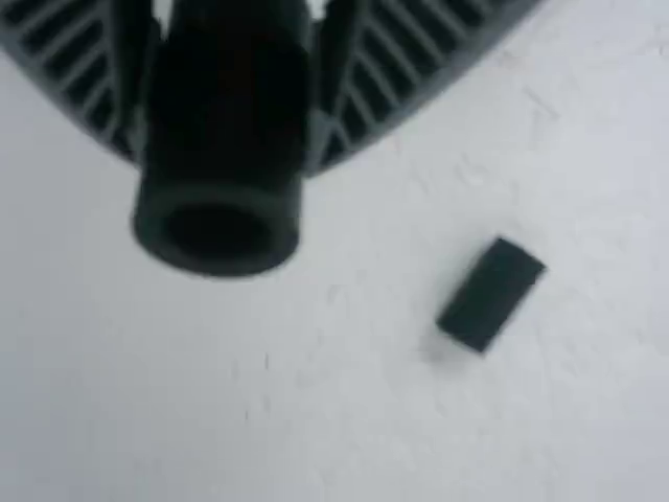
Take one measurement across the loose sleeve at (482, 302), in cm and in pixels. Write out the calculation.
Actual span ≈ 6.1 cm
Edges: (455, 340), (523, 248)
Span in pixels = sqrt((523 - 455)^2 + (340 - 248)^2) = 114 px
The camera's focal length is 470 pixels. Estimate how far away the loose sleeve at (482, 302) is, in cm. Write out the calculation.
Distance = focal length * actual span / span in pixels = 470 * 6.1 / 114 = 25.1 cm
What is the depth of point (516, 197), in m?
0.272
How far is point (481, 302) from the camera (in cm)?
25.4
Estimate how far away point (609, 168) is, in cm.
26.5
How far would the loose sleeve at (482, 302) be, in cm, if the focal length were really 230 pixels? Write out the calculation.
Distance = focal length * actual span / span in pixels = 230 * 6.1 / 114 = 12.3 cm
